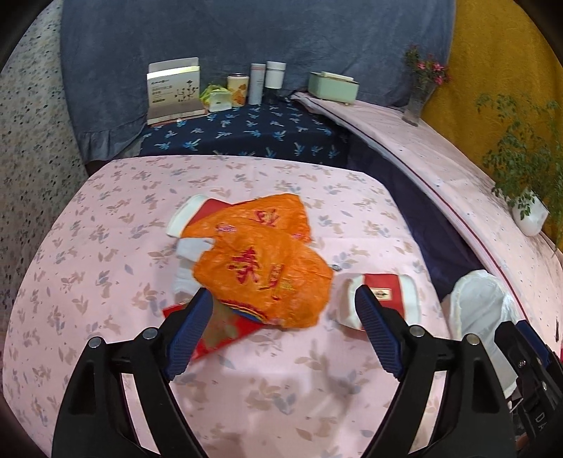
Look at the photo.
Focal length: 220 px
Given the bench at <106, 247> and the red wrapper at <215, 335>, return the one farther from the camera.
The bench
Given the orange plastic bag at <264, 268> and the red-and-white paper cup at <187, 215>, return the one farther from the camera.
The red-and-white paper cup
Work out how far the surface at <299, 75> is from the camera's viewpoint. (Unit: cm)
80.0 centimetres
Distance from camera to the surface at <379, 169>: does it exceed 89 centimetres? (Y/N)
N
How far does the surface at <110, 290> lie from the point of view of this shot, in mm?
193 millimetres
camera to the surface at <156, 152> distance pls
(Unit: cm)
47.0 centimetres
